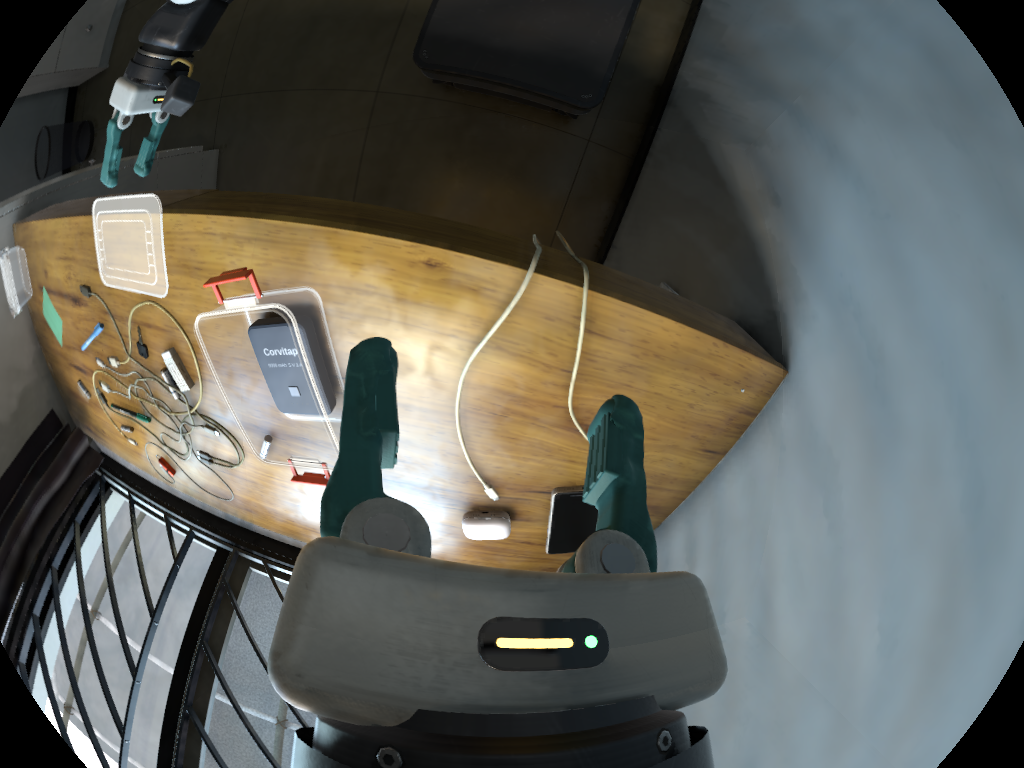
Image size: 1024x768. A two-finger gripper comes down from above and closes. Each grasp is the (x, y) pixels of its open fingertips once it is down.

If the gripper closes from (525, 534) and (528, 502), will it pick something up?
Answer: No

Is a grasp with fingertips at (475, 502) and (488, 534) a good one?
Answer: Yes

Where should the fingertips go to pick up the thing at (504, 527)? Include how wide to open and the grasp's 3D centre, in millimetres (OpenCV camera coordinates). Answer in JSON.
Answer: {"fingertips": [[456, 507], [513, 530]], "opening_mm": 89, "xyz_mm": [-33, 172, 413]}

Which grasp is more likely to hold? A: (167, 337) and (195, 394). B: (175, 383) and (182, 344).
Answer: A

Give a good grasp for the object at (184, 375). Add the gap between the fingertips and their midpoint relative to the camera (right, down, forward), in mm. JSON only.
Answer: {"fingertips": [[163, 342], [194, 393]], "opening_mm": 74, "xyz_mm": [-391, -18, 270]}

